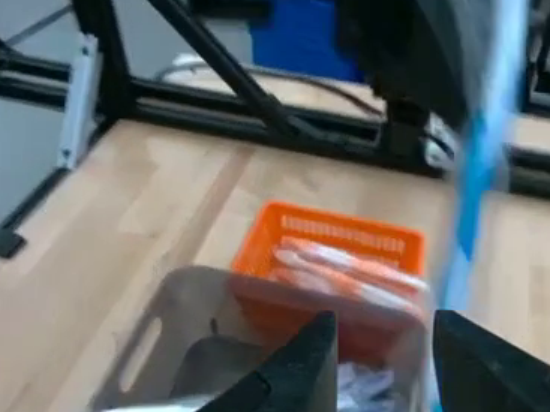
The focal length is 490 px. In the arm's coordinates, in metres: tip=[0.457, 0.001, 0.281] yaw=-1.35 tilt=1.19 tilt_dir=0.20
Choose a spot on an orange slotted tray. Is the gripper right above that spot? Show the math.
Orange slotted tray: pixel (333, 259)
Where the gripper would land: below the image
Error right in the image ≈ 0.001 m
Error up in the image ≈ 0.246 m
Image right, in the arm's axes = (cos(yaw), sin(yaw)) = (cos(-1.35), sin(-1.35)) = (0.219, -0.976)
Image up, in the arm's axes = (-sin(yaw), cos(yaw)) = (0.976, 0.219)
Move = error right × image right + error up × image up = 0.001 × (0.219, -0.976) + 0.246 × (0.976, 0.219) = (0.240, 0.053) m
Goal = tip + move = (0.457, 0.001) + (0.240, 0.053) = (0.697, 0.054) m
Distance to move = √(0.240² + 0.053²) = 0.246 m
Lined up (within 0.02 m)? 0.246 ≥ 0.02, so no
